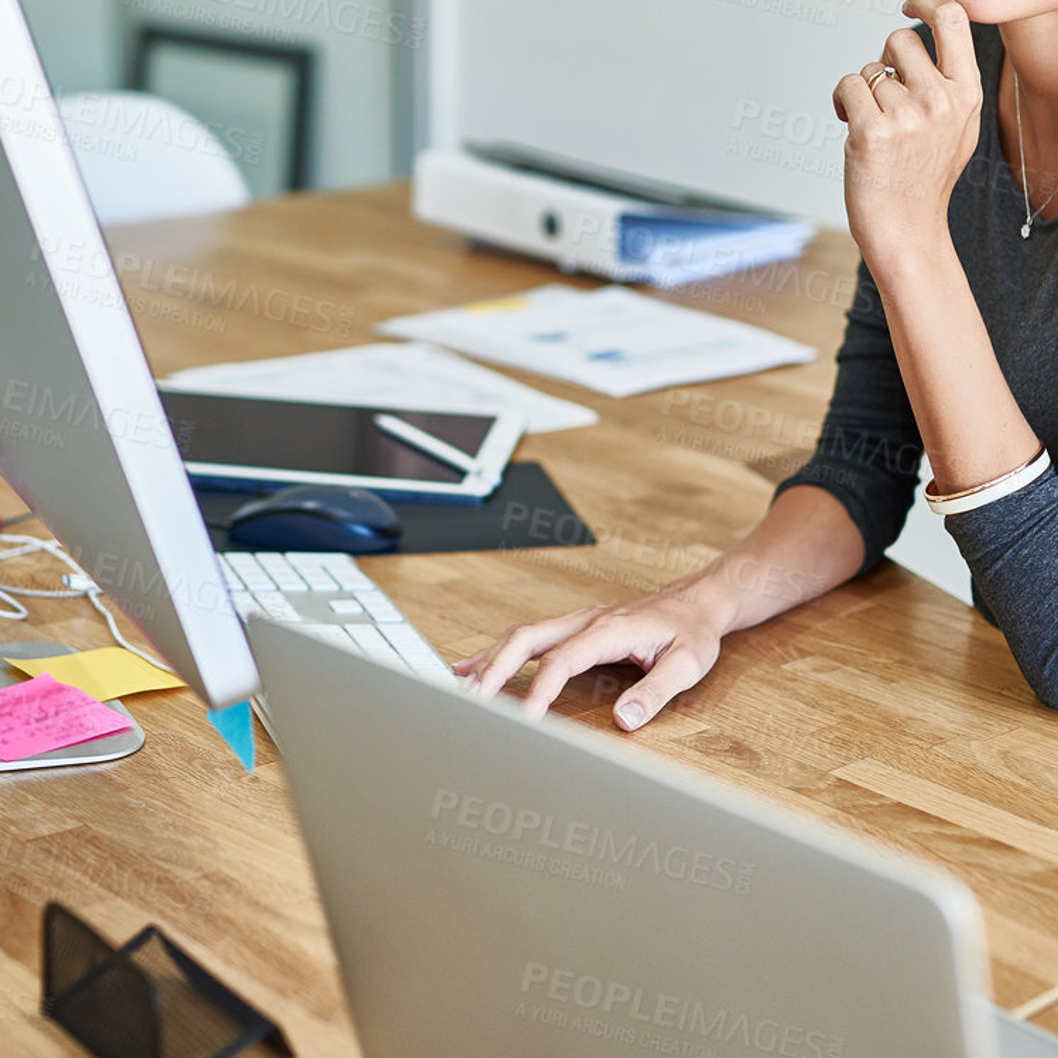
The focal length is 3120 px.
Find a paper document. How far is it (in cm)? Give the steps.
Position in the image: (602, 336)
Edge pixels: (383, 322), (811, 355)
Size in the image = sqrt((811 - 383)^2 + (355 - 322)^2) = 429 px
Physical size ≈ 33.0 cm
Distance = focal length * physical size / size in the image = 3120 * 33.0 / 429 = 240.0 cm
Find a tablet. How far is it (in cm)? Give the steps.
Position in the image: (336, 444)
Edge pixels: (170, 425), (509, 452)
Size in the image = sqrt((509 - 170)^2 + (452 - 425)^2) = 340 px
Physical size ≈ 22.5 cm
Distance = focal length * physical size / size in the image = 3120 * 22.5 / 340 = 206.5 cm
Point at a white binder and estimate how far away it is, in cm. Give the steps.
Position in the image: (596, 223)
Edge pixels: (411, 191), (801, 250)
Size in the image = sqrt((801 - 411)^2 + (250 - 191)^2) = 394 px
Physical size ≈ 33.6 cm
Distance = focal length * physical size / size in the image = 3120 * 33.6 / 394 = 266.1 cm
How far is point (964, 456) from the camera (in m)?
1.700
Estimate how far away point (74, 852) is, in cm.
152.9
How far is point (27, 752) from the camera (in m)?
1.613
